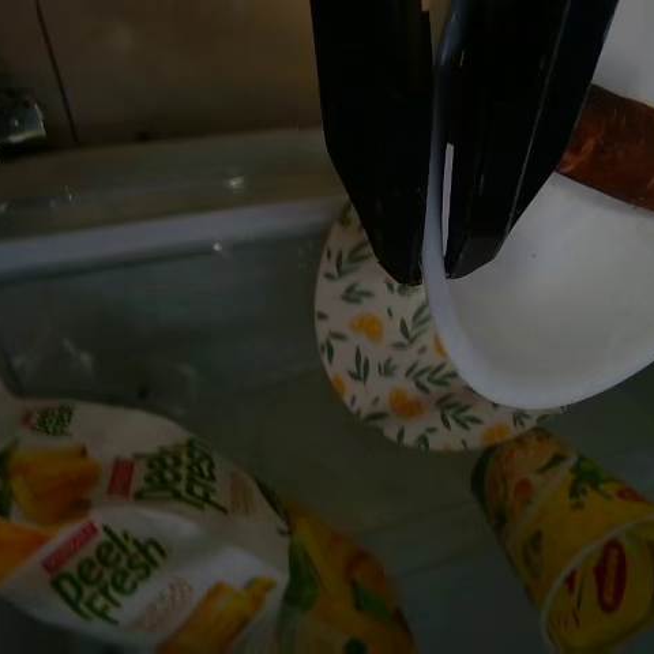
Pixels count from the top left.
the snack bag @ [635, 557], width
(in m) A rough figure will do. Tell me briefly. To grasp the snack bag @ [635, 557], the gripper must open about 0.05m.
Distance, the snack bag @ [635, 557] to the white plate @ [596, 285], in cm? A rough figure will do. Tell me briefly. The distance separating the snack bag @ [635, 557] and the white plate @ [596, 285] is roughly 12cm.
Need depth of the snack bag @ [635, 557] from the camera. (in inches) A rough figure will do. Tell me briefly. Relative to the camera, the snack bag @ [635, 557] sits at a depth of 8in.
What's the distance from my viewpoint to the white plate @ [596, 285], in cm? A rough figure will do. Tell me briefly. The camera is separated from the white plate @ [596, 285] by 15cm.
